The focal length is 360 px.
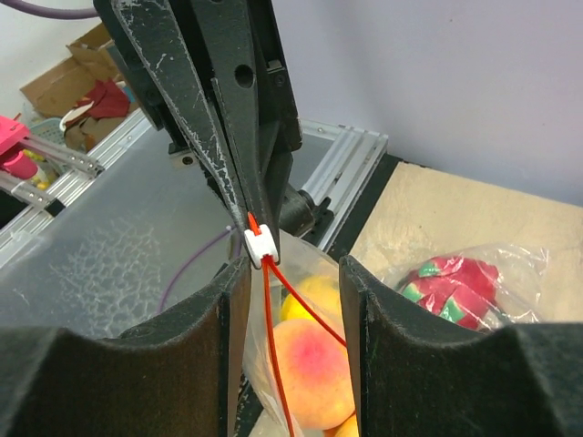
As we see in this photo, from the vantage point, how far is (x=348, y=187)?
1.998 ft

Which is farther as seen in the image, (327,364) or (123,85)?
(123,85)

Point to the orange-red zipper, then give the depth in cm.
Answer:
(261, 243), 14.3 cm

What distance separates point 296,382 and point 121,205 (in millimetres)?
559

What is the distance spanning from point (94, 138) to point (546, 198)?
140.7 cm

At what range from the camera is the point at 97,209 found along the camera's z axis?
67.2 cm

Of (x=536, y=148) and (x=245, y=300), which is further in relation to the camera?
(x=536, y=148)

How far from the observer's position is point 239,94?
150 millimetres

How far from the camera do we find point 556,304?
441 mm

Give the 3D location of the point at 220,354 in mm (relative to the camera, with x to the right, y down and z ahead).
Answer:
(-18, 31, 84)

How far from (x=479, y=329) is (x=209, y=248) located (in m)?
0.395

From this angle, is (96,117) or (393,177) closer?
(393,177)

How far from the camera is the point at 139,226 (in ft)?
2.062

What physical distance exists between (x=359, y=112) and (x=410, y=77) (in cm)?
12.3

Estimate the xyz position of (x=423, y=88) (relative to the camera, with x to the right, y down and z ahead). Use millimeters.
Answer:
(192, -206, 544)

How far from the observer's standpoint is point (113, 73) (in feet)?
7.167

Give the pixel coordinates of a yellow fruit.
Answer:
(310, 295)

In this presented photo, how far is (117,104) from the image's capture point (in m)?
1.415

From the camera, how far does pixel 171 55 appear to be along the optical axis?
145 millimetres
